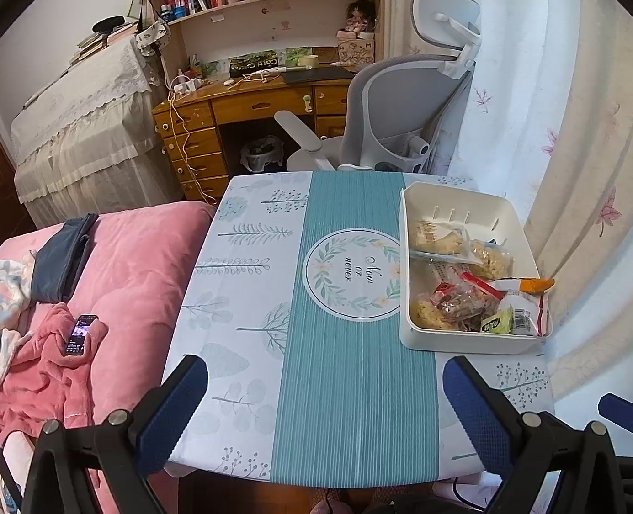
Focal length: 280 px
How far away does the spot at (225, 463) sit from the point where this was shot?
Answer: 11.7 inches
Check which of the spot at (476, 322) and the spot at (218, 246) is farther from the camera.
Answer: the spot at (218, 246)
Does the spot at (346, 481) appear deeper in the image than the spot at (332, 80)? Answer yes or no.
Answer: no
